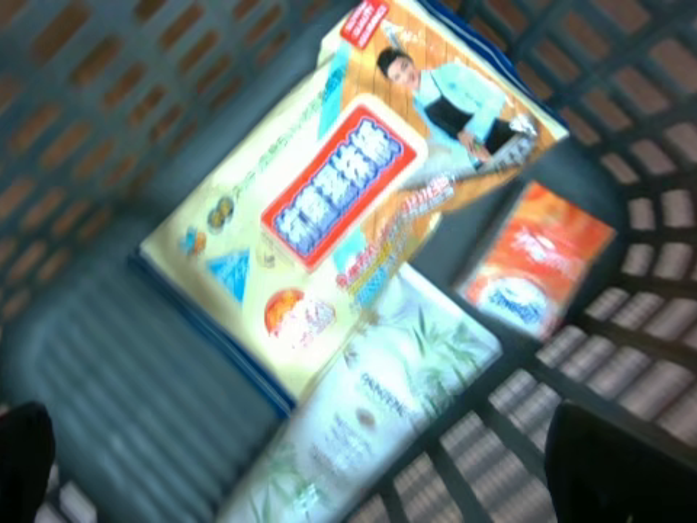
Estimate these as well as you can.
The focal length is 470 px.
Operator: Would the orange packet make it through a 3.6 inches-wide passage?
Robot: yes
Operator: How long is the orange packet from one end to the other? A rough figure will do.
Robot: 3 inches
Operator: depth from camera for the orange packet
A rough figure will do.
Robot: 10 inches
